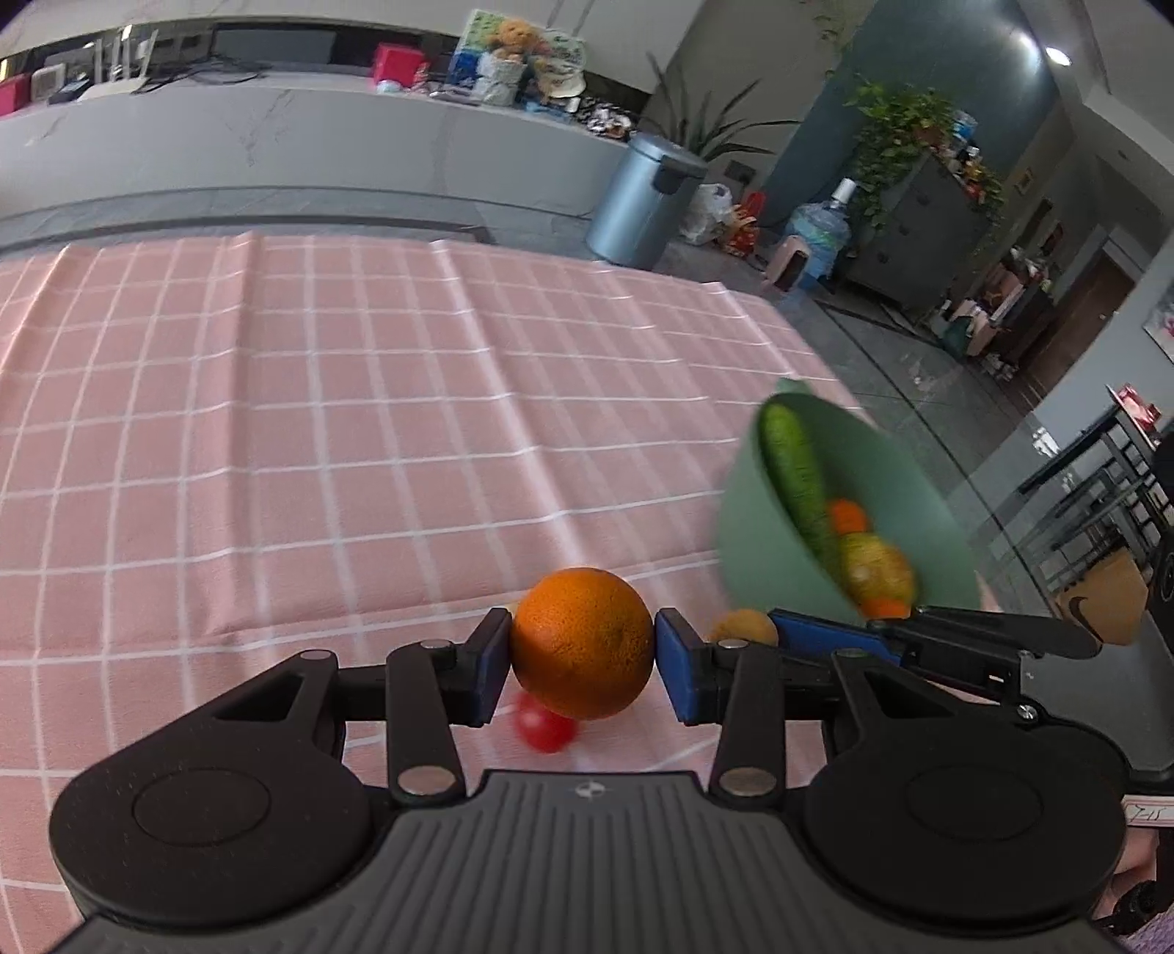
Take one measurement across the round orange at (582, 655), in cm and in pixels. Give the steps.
Real size: about 4.0 cm
Edge pixels: (582, 567), (582, 720)
Apparent size = 720 - 567 = 153 px
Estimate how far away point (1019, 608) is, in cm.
132.8
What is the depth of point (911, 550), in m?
0.346
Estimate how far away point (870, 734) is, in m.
0.064
